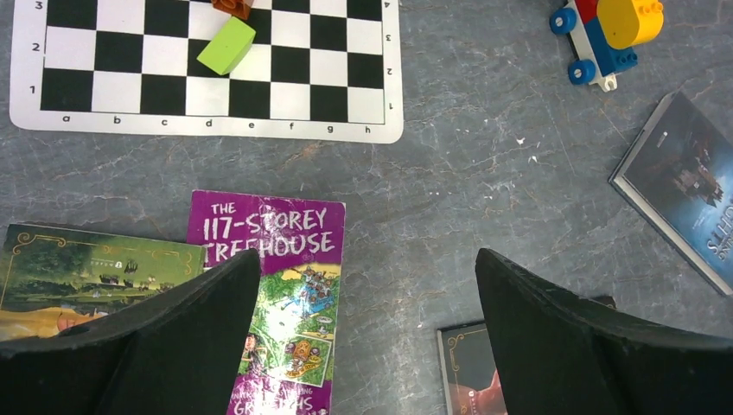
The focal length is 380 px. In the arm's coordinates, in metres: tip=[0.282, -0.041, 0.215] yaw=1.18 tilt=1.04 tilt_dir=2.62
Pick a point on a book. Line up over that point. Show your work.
Book: pixel (291, 228)
Going straight down, the gripper lands at: (324, 259)
Error right in the picture ≈ -0.028 m
Error up in the picture ≈ 0.025 m
Picture right, in the arm's axes = (cos(yaw), sin(yaw)) = (cos(1.18), sin(1.18)) = (0.381, 0.925)
Picture up, in the arm's axes = (-sin(yaw), cos(yaw)) = (-0.925, 0.381)
Move = error right × picture right + error up × picture up = -0.028 × (0.381, 0.925) + 0.025 × (-0.925, 0.381) = (-0.034, -0.016) m
New position = tip + move = (0.282, -0.041) + (-0.034, -0.016) = (0.248, -0.057) m
Length of the move = √((-0.034)² + (-0.016)²) = 0.038 m
Lined up before the move (within 0.02 m)? 0.038 ≥ 0.02, so no
